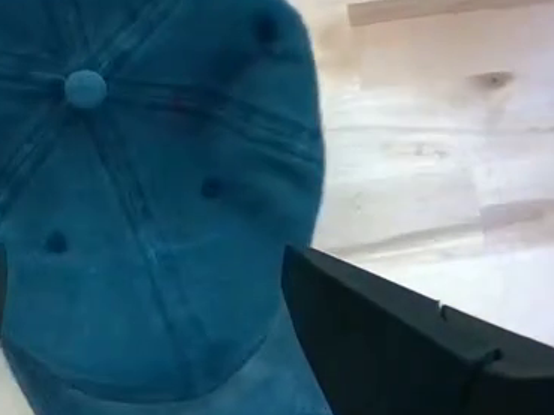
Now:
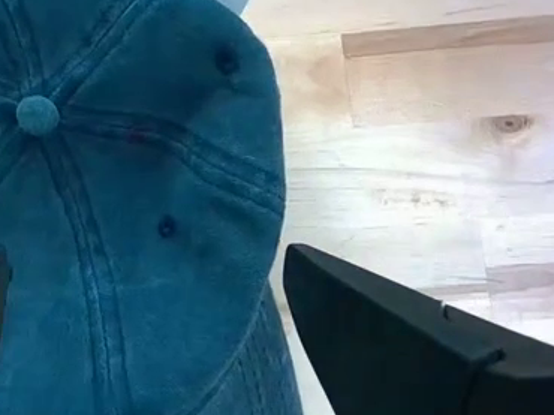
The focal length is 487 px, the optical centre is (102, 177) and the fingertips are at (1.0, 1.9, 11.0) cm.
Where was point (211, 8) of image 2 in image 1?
out of view
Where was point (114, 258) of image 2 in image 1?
[162, 220]
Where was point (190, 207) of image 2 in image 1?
[238, 168]
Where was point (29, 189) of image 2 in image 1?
[75, 161]
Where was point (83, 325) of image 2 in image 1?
[145, 281]
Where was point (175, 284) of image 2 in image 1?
[229, 239]
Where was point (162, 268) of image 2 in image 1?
[213, 226]
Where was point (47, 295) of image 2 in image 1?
[106, 258]
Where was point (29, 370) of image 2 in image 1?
[99, 324]
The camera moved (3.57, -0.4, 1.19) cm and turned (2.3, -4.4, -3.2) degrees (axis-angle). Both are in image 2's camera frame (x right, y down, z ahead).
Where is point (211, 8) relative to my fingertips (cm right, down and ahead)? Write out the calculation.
In image 1: out of view, so can't triangulate
Estimated depth ≈ 16.3 cm
Right of the camera = (x − centre x) × depth ÷ focal length = (211 − 102) × 16.3 ÷ 487 = 3.6 cm
Down from the camera = (y − centre y) × depth ÷ focal length = (8 − 177) × 16.3 ÷ 487 = -5.7 cm
Offset = (right, down, depth) − fingertips = (3.6, -5.7, 16.3) − (1.0, 1.9, 11.0) = (2.6, -7.6, 5.3) cm
Between the fingers? no
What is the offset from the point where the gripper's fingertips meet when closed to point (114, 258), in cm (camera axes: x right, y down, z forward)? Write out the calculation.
In image 1: (162, 220)
Lens distortion: small
Corrected for the turn = (162, 220) rotated by (-2.3, 4.4, 3.2) degrees = (198, 245)
Shift in x = 198 − 114 = 84 px
Pixels from centre = 198 − 102 = 96 px
Depth = (focal length × move right − pixels from centre × move ahead) ÷ shift = (487 × 3.57 − 96 × 1.19) ÷ 84 = (1738.59 − 114.24) ÷ 84 = 1624.35 ÷ 84 = 19.3 cm
Right of the camera = (x − centre x) × depth ÷ focal length = (114 − 102) × 19.3 ÷ 487 = 0.5 cm
Down from the camera = (y − centre y) × depth ÷ focal length = (258 − 177) × 19.3 ÷ 487 = 3.2 cm
Offset = (right, down, depth) − fingertips = (0.5, 3.2, 19.3) − (1.0, 1.9, 11.0) = (-0.5, 1.3, 8.3) cm
Between the fingers? no
